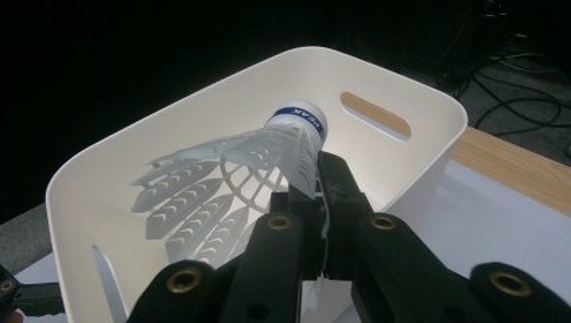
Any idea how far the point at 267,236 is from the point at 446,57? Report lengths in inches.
~60.0 inches
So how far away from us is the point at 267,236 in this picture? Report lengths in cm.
~6.8 centimeters
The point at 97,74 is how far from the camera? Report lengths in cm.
~94.6 centimeters
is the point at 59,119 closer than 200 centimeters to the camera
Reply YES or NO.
YES
